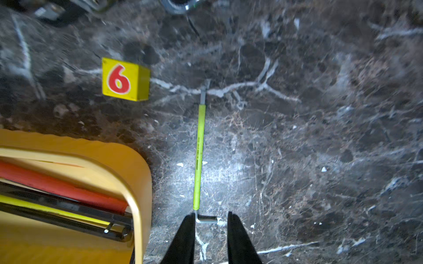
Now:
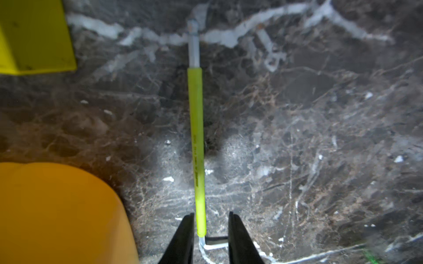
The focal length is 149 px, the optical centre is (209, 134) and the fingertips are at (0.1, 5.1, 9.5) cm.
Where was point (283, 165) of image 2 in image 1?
[250, 164]
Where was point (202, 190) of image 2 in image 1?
[199, 175]
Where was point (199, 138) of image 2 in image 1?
[201, 139]
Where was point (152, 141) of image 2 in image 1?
[175, 139]
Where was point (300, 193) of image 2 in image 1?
[262, 187]
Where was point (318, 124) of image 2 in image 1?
[268, 140]
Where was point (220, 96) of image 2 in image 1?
[214, 119]
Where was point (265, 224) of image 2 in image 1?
[240, 209]
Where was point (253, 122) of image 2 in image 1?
[231, 135]
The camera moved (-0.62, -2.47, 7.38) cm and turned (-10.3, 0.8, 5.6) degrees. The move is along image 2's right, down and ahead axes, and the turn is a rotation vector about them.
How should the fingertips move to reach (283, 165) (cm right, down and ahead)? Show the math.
Match in image 1: (250, 164)
Lens distortion: small
Without the rotation = (250, 164) rotated by (10.3, -0.8, -5.6) degrees = (248, 133)
Disparity in x = 248 - 283 = -35 px
Pixels from centre = 248 - 209 = 39 px
Depth = (focal length × move right - pixels from centre × move ahead) / disparity = (149 × (-0.62) - 39 × 7.38) / (-35) = (-92.38 - 287.82) / (-35) = -380.2 / (-35) = 10.9 cm
Right of the camera = (x - centre x) × depth / focal length = (283 - 209) × 10.9 / 149 = 5.4 cm
Down from the camera = (y - centre y) × depth / focal length = (165 - 134) × 10.9 / 149 = 2.3 cm
From the fingertips = (right, down, depth) - fingertips = (5.4, 2.3, 10.9) - (0.1, 5.1, 9.5) = (5.3, -2.8, 1.4) cm
Between the fingers? no
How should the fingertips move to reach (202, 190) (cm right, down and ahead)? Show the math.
Match in image 1: (199, 175)
Lens distortion: small
Without the rotation = (199, 175) rotated by (10.3, -0.8, -5.6) degrees = (200, 148)
Disparity in y = 148 - 190 = -42 px
Pixels from centre = 148 - 134 = 14 px
Depth = (focal length × move down - pixels from centre × move ahead) / disparity = (149 × (-2.47) - 14 × 7.38) / (-42) = (-368.03 - 103.32) / (-42) = -471.35 / (-42) = 11.2 cm
Right of the camera ≈ -0.5 cm
Down from the camera ≈ 3.9 cm
From the fingertips = (right, down, depth) - fingertips = (-0.5, 3.9, 11.2) - (0.1, 5.1, 9.5) = (-0.6, -1.2, 1.7) cm
Between the fingers? no
